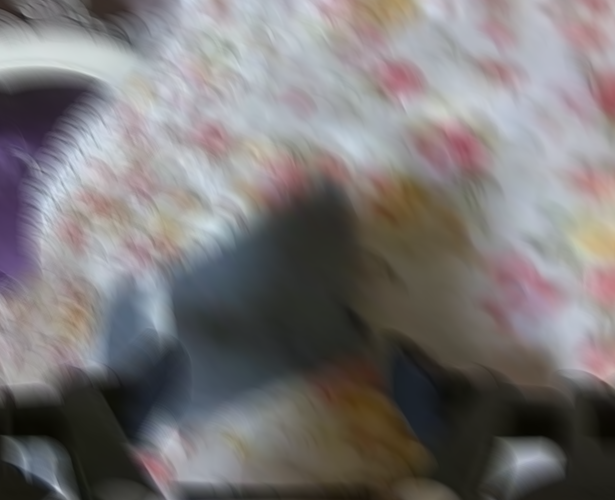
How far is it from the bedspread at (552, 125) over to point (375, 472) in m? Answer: 0.116 metres
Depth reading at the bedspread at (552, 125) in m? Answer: 0.145 metres
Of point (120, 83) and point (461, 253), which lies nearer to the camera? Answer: point (461, 253)
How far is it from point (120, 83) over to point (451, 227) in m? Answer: 0.321 metres
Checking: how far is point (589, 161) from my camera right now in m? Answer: 0.134 metres
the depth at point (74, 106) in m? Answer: 0.364 metres
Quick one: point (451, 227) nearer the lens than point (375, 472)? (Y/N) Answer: N
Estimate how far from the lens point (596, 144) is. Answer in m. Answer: 0.135 metres
